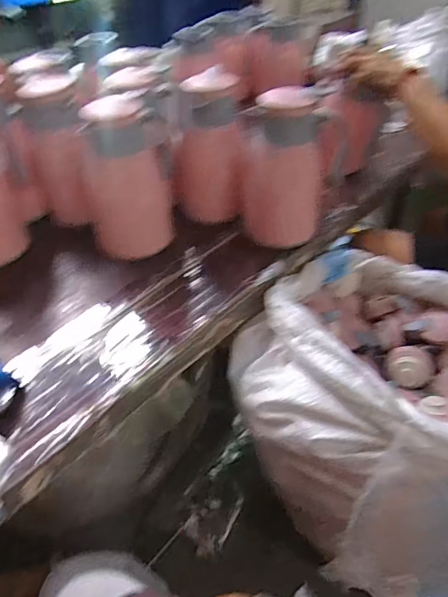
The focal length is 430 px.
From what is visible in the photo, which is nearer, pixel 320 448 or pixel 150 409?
pixel 320 448

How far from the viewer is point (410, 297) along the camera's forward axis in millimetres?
903

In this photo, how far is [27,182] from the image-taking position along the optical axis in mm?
787

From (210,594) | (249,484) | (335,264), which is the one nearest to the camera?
(335,264)

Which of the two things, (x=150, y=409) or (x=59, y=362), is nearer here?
(x=59, y=362)

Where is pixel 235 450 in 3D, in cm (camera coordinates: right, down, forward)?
(3.1, 40.5, 113.8)

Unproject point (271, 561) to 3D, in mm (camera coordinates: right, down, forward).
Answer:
(115, 637, 1035)

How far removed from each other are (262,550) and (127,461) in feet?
1.301

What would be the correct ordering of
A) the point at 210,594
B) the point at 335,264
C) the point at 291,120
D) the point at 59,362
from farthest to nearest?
the point at 210,594, the point at 335,264, the point at 291,120, the point at 59,362

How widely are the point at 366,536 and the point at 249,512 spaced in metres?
0.541

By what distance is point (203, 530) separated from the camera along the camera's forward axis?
105.2cm

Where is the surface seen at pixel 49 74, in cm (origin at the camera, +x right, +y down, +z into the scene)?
(-31.1, -40.1, 76.4)

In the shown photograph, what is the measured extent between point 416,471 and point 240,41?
129.0 centimetres

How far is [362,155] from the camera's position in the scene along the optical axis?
0.935m

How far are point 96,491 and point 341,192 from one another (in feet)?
2.823

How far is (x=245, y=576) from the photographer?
1.020 metres

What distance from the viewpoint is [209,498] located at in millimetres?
1088

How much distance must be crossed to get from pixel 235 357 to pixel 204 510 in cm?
56.6

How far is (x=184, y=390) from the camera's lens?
1160mm

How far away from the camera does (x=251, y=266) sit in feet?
2.733

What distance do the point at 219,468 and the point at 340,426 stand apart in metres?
0.635

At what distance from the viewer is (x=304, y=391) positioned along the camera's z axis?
0.607 m
